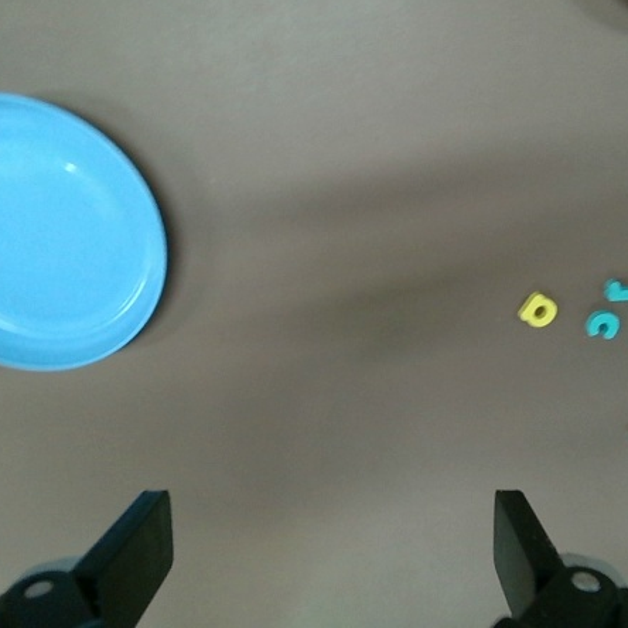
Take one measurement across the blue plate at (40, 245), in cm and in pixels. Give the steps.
Physical size ≈ 19.6 cm
Edges: (39, 102), (39, 369)
Apparent size = 369 − 102 = 267 px
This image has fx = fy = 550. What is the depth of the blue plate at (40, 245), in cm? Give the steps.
Distance from the camera = focal length × physical size ÷ apparent size = 550 × 19.6 ÷ 267 = 40.4 cm
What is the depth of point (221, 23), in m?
0.36
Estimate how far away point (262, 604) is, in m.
0.54
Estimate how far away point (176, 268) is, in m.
0.42
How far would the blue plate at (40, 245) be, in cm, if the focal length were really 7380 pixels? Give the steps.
Distance from the camera = focal length × physical size ÷ apparent size = 7380 × 19.6 ÷ 267 = 541.8 cm
